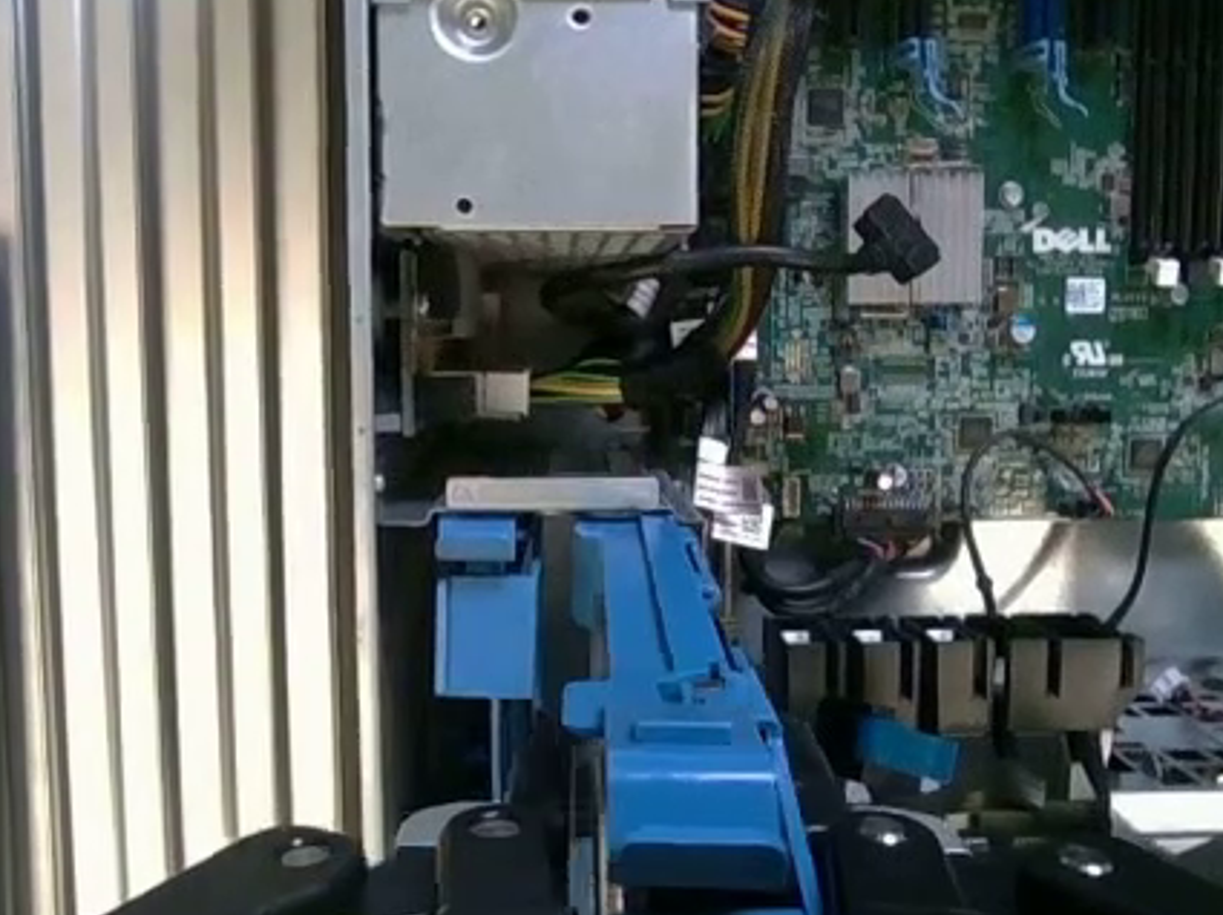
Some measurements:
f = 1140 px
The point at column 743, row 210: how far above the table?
9.9 centimetres
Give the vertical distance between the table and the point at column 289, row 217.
0.0 centimetres
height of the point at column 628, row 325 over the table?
2.8 centimetres
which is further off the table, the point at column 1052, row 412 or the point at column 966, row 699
the point at column 966, row 699
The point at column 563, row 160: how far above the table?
16.8 centimetres
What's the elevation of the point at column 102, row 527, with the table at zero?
0.0 centimetres
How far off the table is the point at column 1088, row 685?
9.1 centimetres
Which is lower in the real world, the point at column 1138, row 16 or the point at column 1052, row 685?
the point at column 1138, row 16
